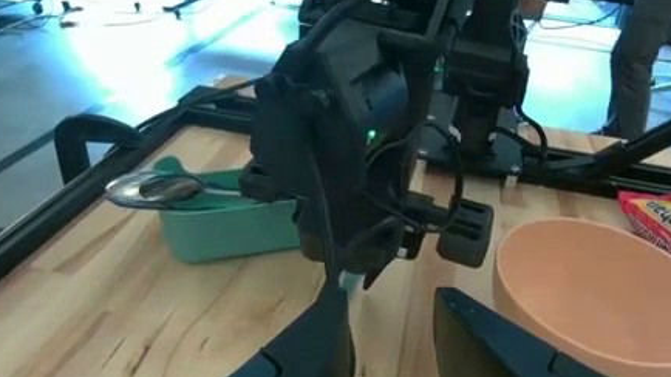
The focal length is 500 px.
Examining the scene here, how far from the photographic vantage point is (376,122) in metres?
0.24

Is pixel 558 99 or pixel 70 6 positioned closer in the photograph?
pixel 558 99

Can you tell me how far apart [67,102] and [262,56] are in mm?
1312

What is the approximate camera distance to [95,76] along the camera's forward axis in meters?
3.15

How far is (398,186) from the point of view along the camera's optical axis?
1.009ft

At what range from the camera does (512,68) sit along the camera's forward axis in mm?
526

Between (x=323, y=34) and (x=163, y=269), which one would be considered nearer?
(x=323, y=34)

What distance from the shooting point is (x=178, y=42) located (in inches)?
146.63

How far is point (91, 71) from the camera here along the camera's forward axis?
10.464ft

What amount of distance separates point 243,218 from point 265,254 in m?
0.05

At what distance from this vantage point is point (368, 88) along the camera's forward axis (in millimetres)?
238

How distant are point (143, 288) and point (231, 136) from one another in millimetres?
280

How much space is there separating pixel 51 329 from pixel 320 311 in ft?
1.15

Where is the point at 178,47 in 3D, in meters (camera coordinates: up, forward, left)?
(0.996, 3.662, 1.110)

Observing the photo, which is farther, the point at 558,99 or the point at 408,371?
the point at 558,99

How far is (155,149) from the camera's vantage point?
600 millimetres

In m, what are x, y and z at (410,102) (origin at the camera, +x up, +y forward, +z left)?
(0.048, 0.284, -0.042)

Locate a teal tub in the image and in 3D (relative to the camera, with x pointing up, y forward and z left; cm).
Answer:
[224, 221], at (-2.8, 41.4, 9.0)
